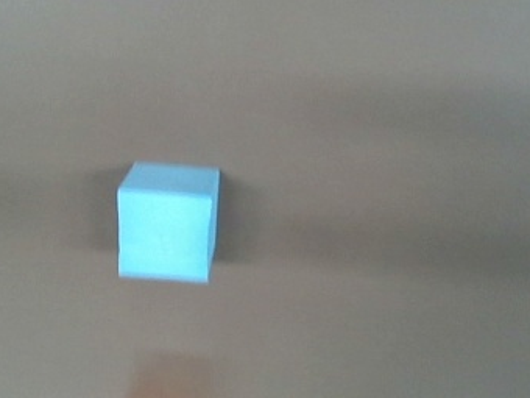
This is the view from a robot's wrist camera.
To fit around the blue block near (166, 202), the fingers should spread 6.2 centimetres.
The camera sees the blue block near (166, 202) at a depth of 37.7 centimetres.
